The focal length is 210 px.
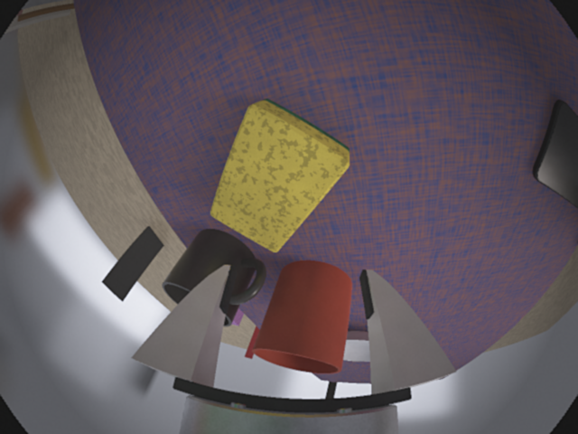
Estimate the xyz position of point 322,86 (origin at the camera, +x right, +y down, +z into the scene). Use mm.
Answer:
(21, -82, 114)

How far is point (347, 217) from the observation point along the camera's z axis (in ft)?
0.571

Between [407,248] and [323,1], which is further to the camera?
[407,248]

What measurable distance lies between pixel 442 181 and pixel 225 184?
164 millimetres

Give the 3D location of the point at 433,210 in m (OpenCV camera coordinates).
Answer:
(0.119, -0.006, 0.145)

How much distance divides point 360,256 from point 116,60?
1.060 feet

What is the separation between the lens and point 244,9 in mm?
87

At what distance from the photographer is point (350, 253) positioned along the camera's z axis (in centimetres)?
20.0

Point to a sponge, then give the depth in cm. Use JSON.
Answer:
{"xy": [276, 174], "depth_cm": 13.3}

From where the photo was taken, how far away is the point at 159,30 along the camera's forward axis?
0.325 ft

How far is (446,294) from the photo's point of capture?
0.205 m

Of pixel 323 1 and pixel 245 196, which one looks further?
pixel 245 196

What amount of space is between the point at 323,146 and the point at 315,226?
89 millimetres

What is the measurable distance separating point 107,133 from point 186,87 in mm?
1957

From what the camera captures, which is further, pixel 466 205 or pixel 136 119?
pixel 136 119

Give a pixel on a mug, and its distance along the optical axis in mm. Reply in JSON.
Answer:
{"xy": [307, 318], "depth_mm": 169}

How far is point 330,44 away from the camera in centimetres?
9.5

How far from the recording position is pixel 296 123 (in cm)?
11.8

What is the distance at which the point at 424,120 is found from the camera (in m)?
0.108
